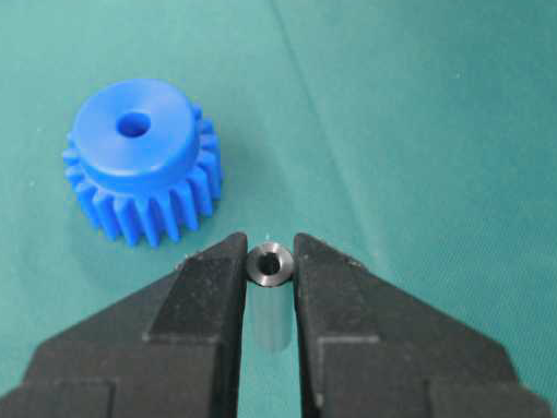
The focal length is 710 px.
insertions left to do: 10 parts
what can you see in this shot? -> there's a blue toothed gear, a small pale hollow rod and dark gripper jaws over a green surface.
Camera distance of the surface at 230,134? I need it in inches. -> 13.2 inches.
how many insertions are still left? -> 10 parts
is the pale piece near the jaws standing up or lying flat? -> it looks like it's standing upright.
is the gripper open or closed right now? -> the jaws look nearly closed, with just a narrow gap between the tips.
